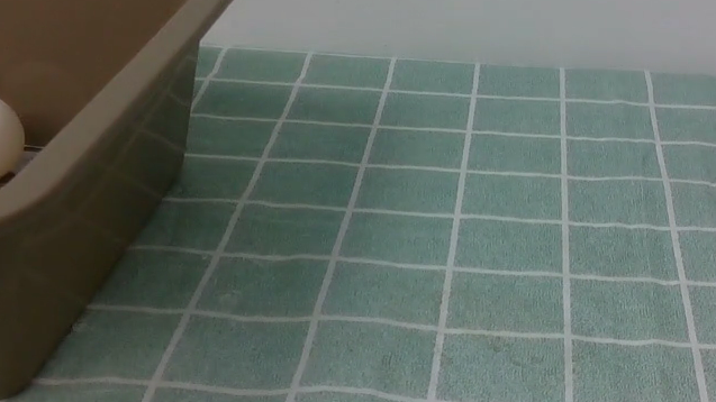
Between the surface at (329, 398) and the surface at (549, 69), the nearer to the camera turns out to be the surface at (329, 398).
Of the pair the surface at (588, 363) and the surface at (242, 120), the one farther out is the surface at (242, 120).
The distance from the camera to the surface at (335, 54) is 59.3 centimetres.
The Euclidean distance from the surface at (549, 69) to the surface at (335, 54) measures 12.5 centimetres.
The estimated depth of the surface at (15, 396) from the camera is 34.9 centimetres.
